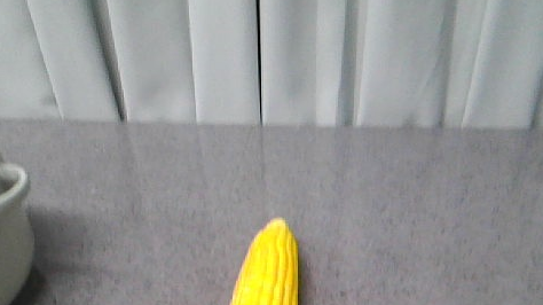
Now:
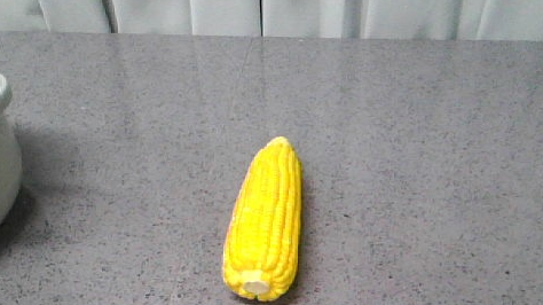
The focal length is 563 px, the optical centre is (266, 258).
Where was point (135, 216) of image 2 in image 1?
[140, 294]
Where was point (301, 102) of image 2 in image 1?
[298, 185]
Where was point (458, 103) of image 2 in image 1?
[446, 186]
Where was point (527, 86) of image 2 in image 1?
[510, 170]
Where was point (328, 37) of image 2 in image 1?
[323, 125]
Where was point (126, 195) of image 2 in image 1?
[132, 274]
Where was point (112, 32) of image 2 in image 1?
[122, 121]
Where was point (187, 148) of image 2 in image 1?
[190, 229]
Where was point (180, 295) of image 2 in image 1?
out of view
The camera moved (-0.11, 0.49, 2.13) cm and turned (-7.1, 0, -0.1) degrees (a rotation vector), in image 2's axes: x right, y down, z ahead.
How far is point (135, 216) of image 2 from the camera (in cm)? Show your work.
In image 1: (140, 294)
Lens distortion: small
Corrected for the turn = (140, 294) rotated by (7.1, 0, 0.1) degrees = (140, 224)
Disparity in y = 224 - 216 = 8 px, too small to triangulate
Estimated depth ≈ 46.4 cm
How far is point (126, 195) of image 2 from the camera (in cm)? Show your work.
In image 1: (132, 274)
Lens distortion: small
Corrected for the turn = (132, 274) rotated by (7.1, 0, 0.1) degrees = (131, 204)
Disparity in y = 204 - 195 = 9 px, too small to triangulate
Estimated depth ≈ 48.4 cm
